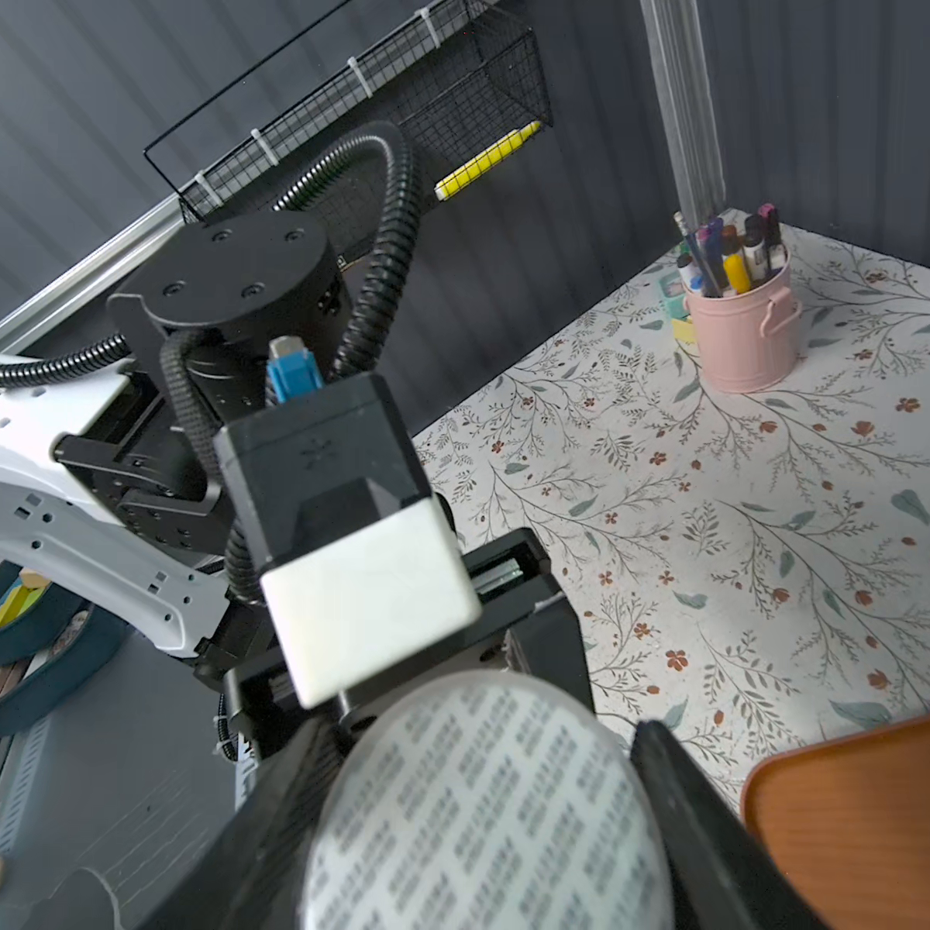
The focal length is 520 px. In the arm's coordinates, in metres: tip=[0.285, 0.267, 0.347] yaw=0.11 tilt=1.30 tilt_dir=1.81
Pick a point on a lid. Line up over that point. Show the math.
Lid: at (487, 804)
Going straight down, the gripper lands at: (494, 753)
Gap right in the image ≈ 0.008 m
Gap up in the image ≈ -0.012 m
Image right, in the arm's axes = (cos(yaw), sin(yaw)) = (cos(0.11), sin(0.11)) = (0.994, 0.110)
Image up, in the arm's axes = (-sin(yaw), cos(yaw)) = (-0.110, 0.994)
Move = gap right × image right + gap up × image up = 0.008 × (0.994, 0.110) + (-0.012) × (-0.110, 0.994) = (0.009, -0.011) m
Target = tip + move = (0.285, 0.267) + (0.009, -0.011) = (0.294, 0.256) m
Distance to move = √(0.009² + (-0.011)²) = 0.014 m
Lined up before the move (within 0.02 m)? 0.014 < 0.02, so yes
